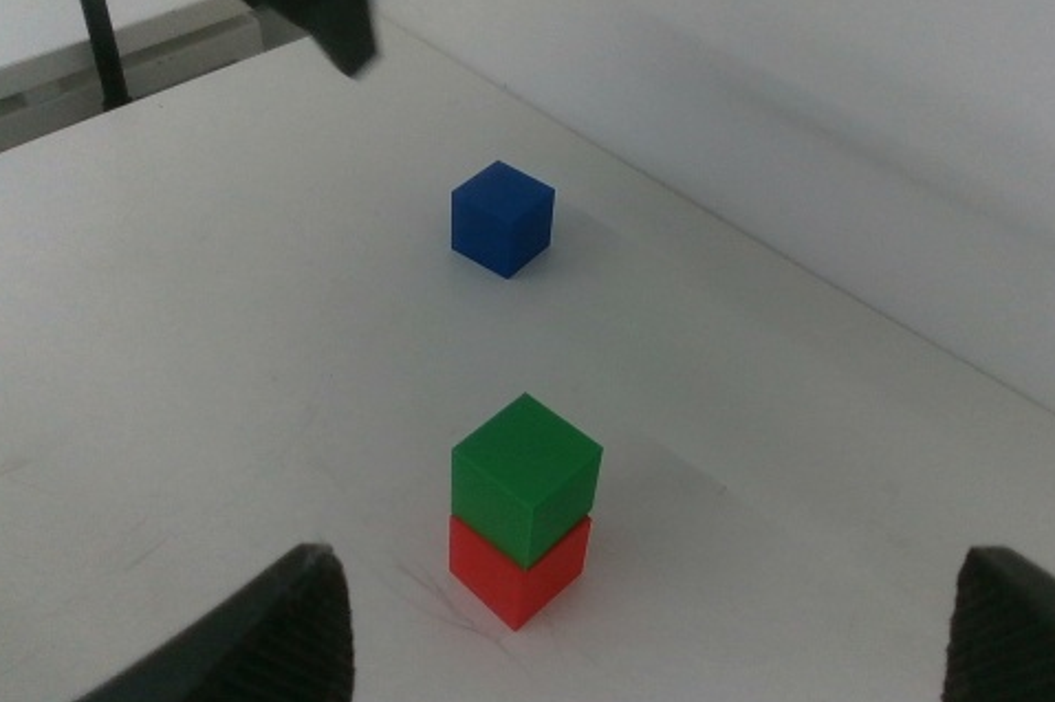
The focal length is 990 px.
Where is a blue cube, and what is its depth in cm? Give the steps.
Pixel: (503, 201)
Opposite edges: (452, 191), (547, 243)
Size in pixels = √((547 - 452)² + (243 - 191)²) = 108 px
Physical size ≈ 7.9 cm
Distance = focal length × physical size / size in pixels = 990 × 7.9 / 108 = 72.4 cm
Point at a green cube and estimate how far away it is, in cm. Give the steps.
Pixel: (527, 461)
Opposite edges: (478, 533), (566, 423)
Size in pixels = √((566 - 478)² + (533 - 423)²) = 141 px
Physical size ≈ 6.8 cm
Distance = focal length × physical size / size in pixels = 990 × 6.8 / 141 = 47.7 cm
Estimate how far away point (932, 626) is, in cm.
55.2
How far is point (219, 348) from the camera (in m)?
0.626
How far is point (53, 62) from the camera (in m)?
0.809
